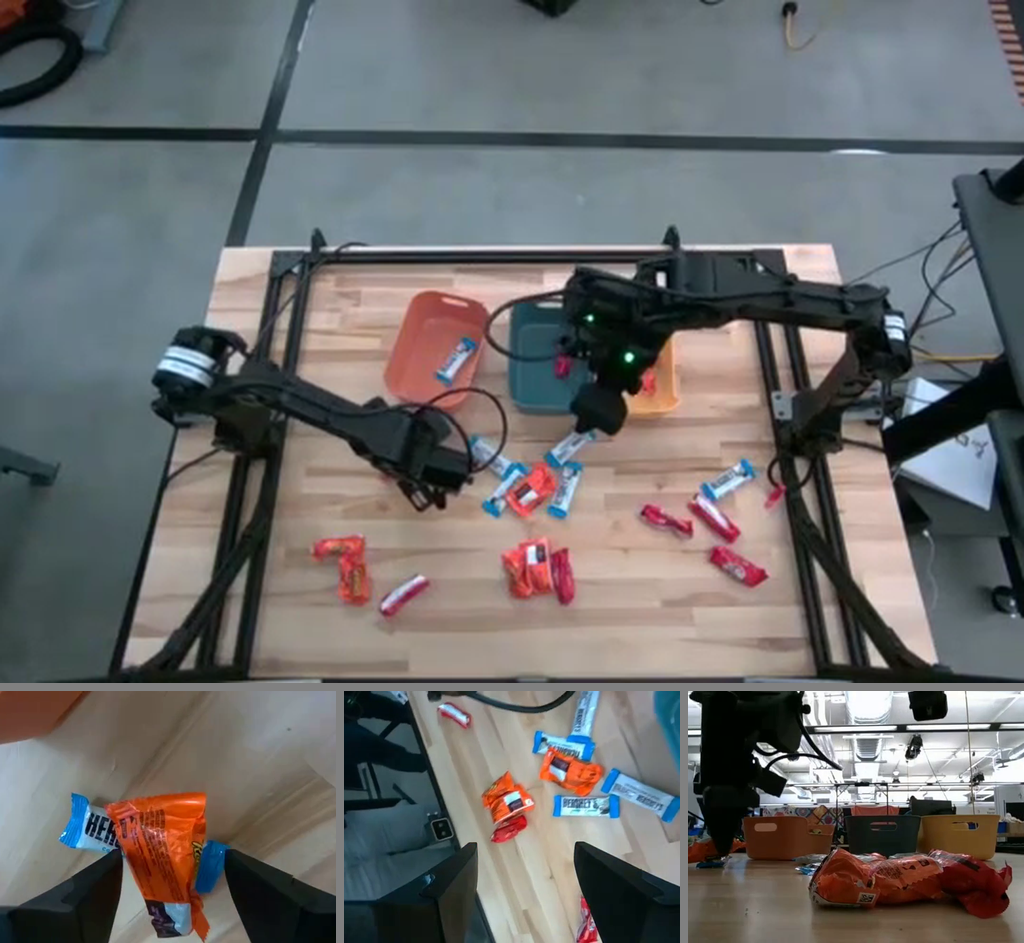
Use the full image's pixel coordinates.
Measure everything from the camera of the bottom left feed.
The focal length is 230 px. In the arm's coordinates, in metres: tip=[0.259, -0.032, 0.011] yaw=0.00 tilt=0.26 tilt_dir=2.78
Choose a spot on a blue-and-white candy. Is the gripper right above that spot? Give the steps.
Blue-and-white candy: pixel (88, 827)
Where the gripper would land: (174, 858)
Error right in the picture ≈ -0.051 m
Error up in the picture ≈ 0.009 m
Picture right, in the arm's axes = (cos(yaw), sin(yaw)) = (cos(0.00), sin(0.00)) = (1.000, 0.000)
Picture up, in the arm's axes = (-sin(yaw), cos(yaw)) = (0.000, 1.000)
Move = error right × picture right + error up × picture up = -0.051 × (1.000, 0.000) + 0.009 × (0.000, 1.000) = (-0.051, 0.009) m
New position = tip + move = (0.259, -0.032) + (-0.051, 0.009) = (0.208, -0.023) m
Length of the move = √((-0.051)² + 0.009²) = 0.052 m
Lined up (within 0.02 m)? 0.052 ≥ 0.02, so no
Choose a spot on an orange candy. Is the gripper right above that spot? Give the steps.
Orange candy: pixel (162, 855)
Where the gripper would land: (174, 858)
Error right in the picture ≈ -0.003 m
Error up in the picture ≈ 0.007 m
Picture right, in the arm's axes = (cos(yaw), sin(yaw)) = (cos(0.00), sin(0.00)) = (1.000, 0.000)
Picture up, in the arm's axes = (-sin(yaw), cos(yaw)) = (0.000, 1.000)
Move = error right × picture right + error up × picture up = -0.003 × (1.000, 0.000) + 0.007 × (0.000, 1.000) = (-0.003, 0.007) m
New position = tip + move = (0.259, -0.032) + (-0.003, 0.007) = (0.256, -0.025) m
Length of the move = √((-0.003)² + 0.007²) = 0.008 m
Lined up (within 0.02 m)? 0.008 < 0.02, so yes
